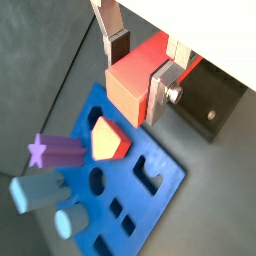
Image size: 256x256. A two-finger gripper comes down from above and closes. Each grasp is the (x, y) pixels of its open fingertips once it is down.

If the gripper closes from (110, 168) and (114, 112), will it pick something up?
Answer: Yes

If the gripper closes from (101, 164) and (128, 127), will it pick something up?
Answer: Yes

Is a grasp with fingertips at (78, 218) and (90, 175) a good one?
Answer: No

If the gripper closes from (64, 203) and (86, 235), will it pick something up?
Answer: No

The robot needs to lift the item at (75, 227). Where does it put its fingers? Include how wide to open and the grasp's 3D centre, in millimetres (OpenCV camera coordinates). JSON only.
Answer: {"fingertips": [[74, 244], [85, 202]], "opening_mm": 69, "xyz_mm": [-88, 138, 305]}

